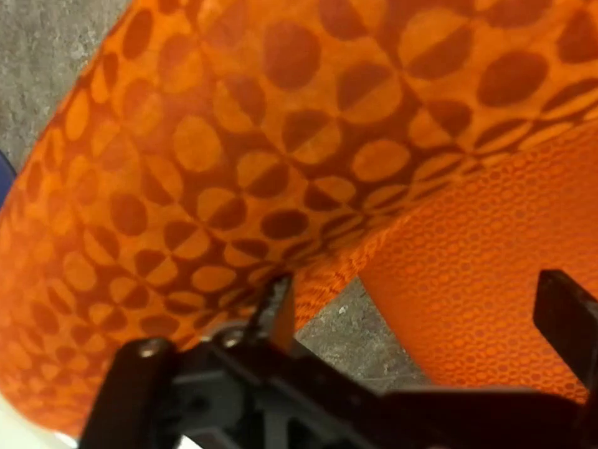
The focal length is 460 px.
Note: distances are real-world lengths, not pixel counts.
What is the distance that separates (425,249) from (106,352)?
0.486 metres

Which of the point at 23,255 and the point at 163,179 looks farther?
the point at 23,255

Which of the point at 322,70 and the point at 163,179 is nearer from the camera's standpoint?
the point at 322,70

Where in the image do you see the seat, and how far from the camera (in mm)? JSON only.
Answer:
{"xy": [483, 261], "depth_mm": 570}

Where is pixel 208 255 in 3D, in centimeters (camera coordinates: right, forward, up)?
(-2.7, 13.7, -0.9)

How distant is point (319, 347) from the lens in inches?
56.26

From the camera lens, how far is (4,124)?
1340 millimetres

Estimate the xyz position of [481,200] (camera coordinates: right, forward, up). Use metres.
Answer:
(0.225, 0.550, 0.030)

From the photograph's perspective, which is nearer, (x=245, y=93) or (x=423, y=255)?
(x=245, y=93)

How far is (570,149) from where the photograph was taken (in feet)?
1.622

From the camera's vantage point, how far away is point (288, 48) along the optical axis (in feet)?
0.322

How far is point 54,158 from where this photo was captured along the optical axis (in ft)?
0.464

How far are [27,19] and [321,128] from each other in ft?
4.507

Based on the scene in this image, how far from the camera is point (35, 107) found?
1279 millimetres

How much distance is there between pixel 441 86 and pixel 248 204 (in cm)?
5.7

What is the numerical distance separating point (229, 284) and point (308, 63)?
0.075 m

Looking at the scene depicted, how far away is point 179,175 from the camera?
121 millimetres

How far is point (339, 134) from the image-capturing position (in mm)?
106
